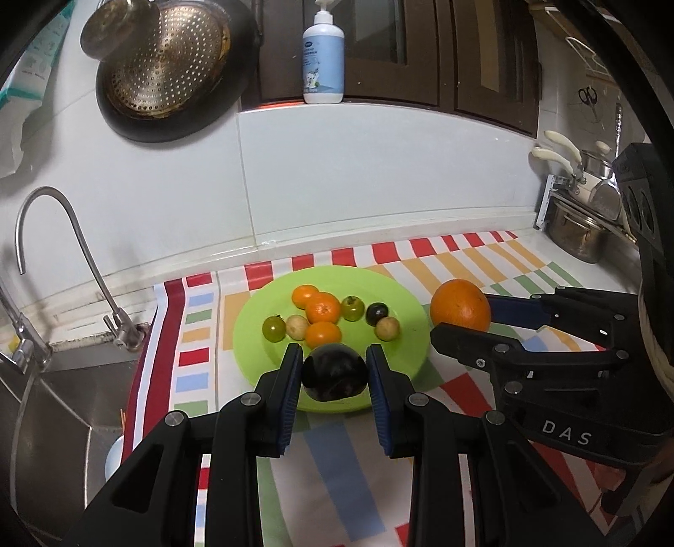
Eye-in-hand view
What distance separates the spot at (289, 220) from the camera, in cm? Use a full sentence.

In camera coordinates, the spot at (289, 220) has a depth of 37.7 cm.

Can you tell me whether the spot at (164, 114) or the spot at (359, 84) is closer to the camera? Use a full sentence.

Of the spot at (164, 114) and the spot at (359, 84), the camera is closer to the spot at (164, 114).

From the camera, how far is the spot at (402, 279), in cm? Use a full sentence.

From the viewpoint of this photo, the spot at (402, 279) is 37.3 cm away.

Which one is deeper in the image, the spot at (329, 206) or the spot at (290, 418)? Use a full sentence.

Of the spot at (290, 418) and the spot at (329, 206), the one farther from the camera is the spot at (329, 206).

